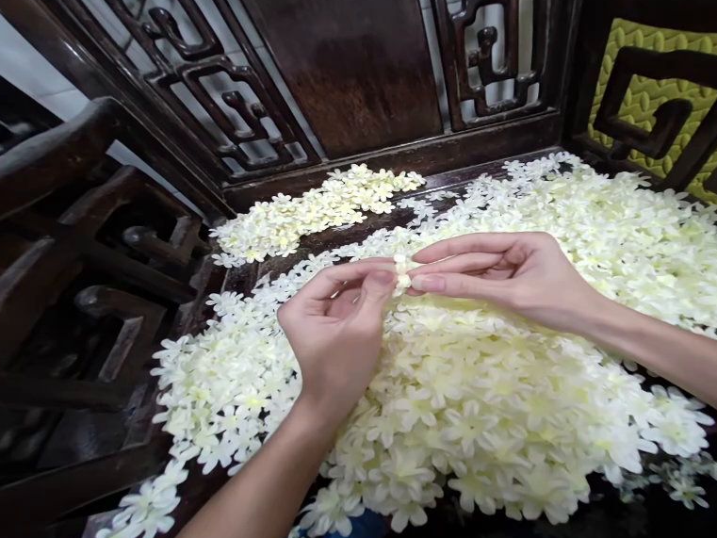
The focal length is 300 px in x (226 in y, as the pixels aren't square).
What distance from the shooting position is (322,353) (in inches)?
7.64

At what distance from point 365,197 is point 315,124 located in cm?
13.5

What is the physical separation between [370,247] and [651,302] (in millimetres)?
295

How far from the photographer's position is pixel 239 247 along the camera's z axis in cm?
46.3

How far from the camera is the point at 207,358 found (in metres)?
0.331

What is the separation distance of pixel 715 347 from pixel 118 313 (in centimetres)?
46.5

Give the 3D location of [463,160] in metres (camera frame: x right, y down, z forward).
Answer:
(0.169, -0.231, 0.463)

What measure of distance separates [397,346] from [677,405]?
204 millimetres

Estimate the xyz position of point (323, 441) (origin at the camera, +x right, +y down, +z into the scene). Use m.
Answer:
(-0.020, 0.146, 0.203)

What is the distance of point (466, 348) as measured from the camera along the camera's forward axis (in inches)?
8.30

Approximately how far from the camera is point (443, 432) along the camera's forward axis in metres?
0.178

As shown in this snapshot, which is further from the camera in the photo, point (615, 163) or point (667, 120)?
point (615, 163)

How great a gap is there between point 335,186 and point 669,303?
1.408ft

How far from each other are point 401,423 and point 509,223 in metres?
0.272

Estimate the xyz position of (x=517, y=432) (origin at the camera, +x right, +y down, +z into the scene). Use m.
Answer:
(0.093, 0.127, 0.163)

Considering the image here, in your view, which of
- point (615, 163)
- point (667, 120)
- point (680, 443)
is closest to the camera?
point (680, 443)

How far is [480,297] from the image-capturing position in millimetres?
176

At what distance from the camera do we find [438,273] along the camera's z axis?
188mm

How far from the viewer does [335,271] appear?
0.210 m

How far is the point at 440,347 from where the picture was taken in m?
0.215

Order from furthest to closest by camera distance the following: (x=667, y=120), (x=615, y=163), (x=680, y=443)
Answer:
(x=615, y=163) > (x=667, y=120) > (x=680, y=443)

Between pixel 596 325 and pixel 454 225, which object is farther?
pixel 454 225

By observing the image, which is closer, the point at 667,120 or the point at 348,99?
the point at 667,120
